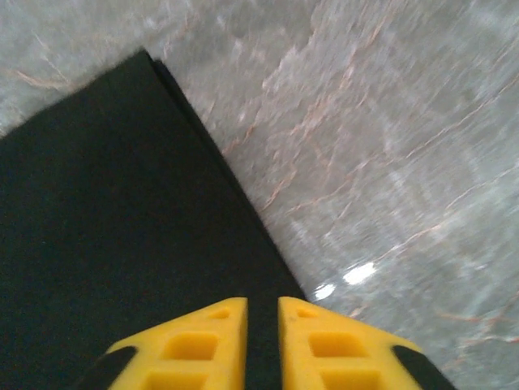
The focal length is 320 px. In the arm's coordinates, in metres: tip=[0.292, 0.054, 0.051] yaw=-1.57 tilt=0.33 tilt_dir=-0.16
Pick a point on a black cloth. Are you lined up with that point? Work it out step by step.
Black cloth: pixel (132, 229)
Going straight down, the gripper lands at: (258, 263)
Error right in the picture ≈ -0.051 m
Error up in the picture ≈ 0.016 m
Picture right, in the arm's axes = (cos(yaw), sin(yaw)) = (cos(-1.57), sin(-1.57)) = (0.001, -1.000)
Picture up, in the arm's axes = (-sin(yaw), cos(yaw)) = (1.000, 0.001)
Move = error right × picture right + error up × picture up = -0.051 × (0.001, -1.000) + 0.016 × (1.000, 0.001) = (0.016, 0.051) m
Goal = tip + move = (0.292, 0.054) + (0.016, 0.051) = (0.308, 0.105) m
Length of the move = √(0.016² + 0.051²) = 0.053 m
Lined up (within 0.02 m)? 0.053 ≥ 0.02, so no
